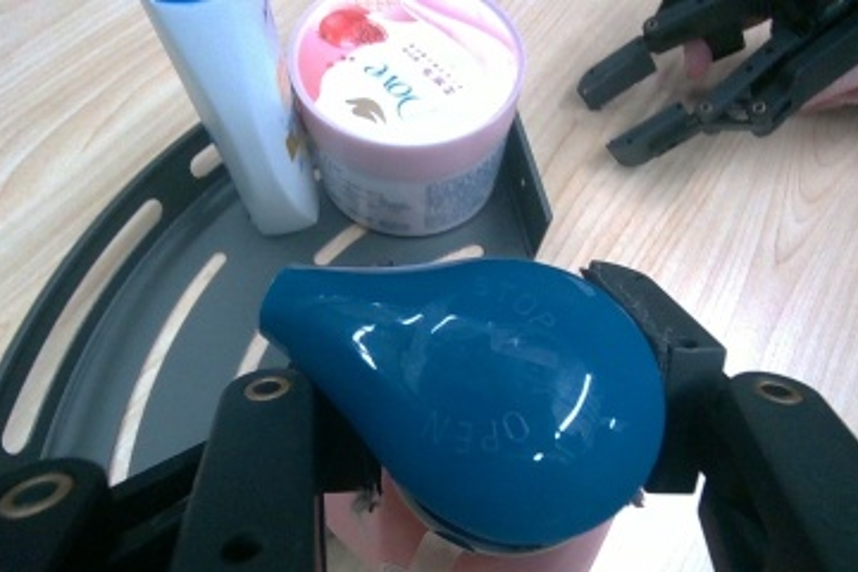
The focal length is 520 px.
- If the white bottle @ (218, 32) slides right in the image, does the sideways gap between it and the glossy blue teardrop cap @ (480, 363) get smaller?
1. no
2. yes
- 2
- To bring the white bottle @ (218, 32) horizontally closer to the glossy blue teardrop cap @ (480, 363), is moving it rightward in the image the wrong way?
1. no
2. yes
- 1
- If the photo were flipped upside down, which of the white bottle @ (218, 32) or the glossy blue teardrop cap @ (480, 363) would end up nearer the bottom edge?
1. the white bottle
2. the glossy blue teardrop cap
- 1
